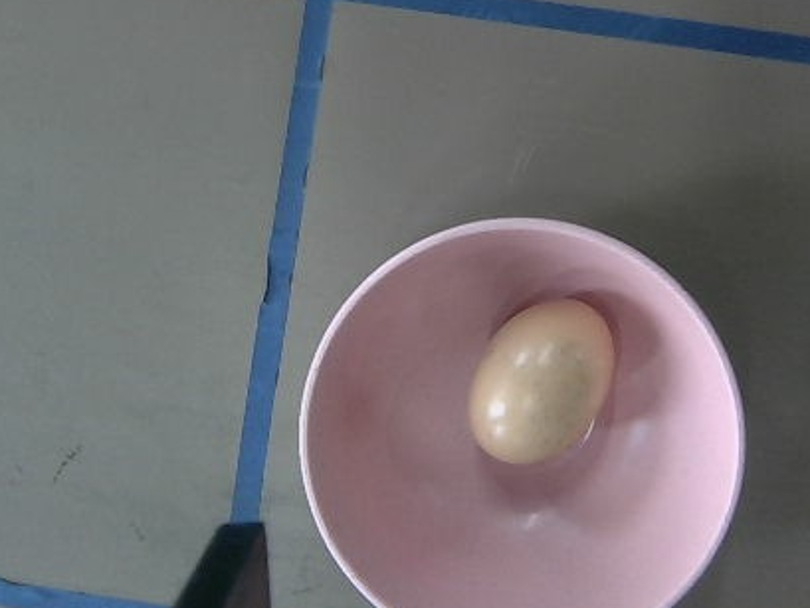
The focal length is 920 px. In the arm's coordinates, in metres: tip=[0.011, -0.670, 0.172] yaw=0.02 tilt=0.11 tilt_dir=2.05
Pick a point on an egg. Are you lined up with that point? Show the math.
Egg: at (547, 369)
Going straight down, the gripper lands at: (530, 387)
Gap right in the image ≈ 0.005 m
Gap up in the image ≈ 0.005 m
Image right, in the arm's axes = (cos(yaw), sin(yaw)) = (cos(0.02), sin(0.02)) = (1.000, 0.020)
Image up, in the arm's axes = (-sin(yaw), cos(yaw)) = (-0.020, 1.000)
Move = gap right · image right + gap up · image up = 0.005 · (1.000, 0.020) + 0.005 · (-0.020, 1.000) = (0.005, 0.005) m
Goal = tip + move = (0.011, -0.670) + (0.005, 0.005) = (0.016, -0.665) m
Distance to move = √(0.005² + 0.005²) = 0.007 m
Lined up (within 0.02 m)? 0.007 < 0.02, so yes
